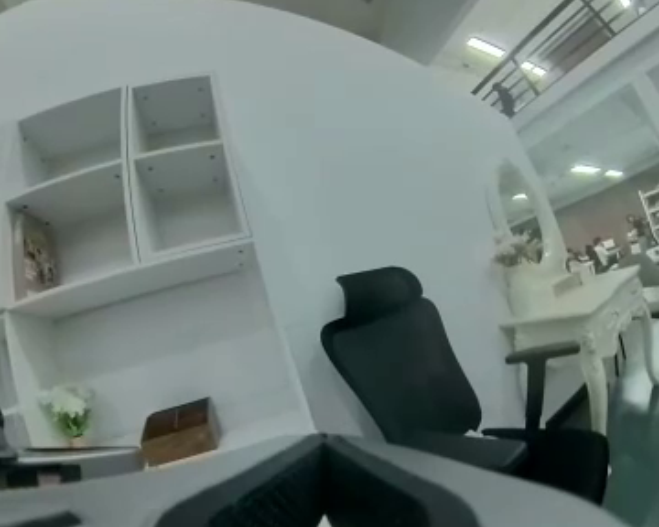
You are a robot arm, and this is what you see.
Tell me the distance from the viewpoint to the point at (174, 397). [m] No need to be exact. Approx. 0.71 metres.
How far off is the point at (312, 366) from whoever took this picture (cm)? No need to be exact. Approx. 85 centimetres.
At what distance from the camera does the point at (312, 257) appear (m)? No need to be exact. Approx. 0.95 metres.
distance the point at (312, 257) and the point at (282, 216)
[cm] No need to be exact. Approx. 17 centimetres.
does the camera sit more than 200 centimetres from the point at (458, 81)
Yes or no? Yes.
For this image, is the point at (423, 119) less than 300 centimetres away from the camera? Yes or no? Yes.
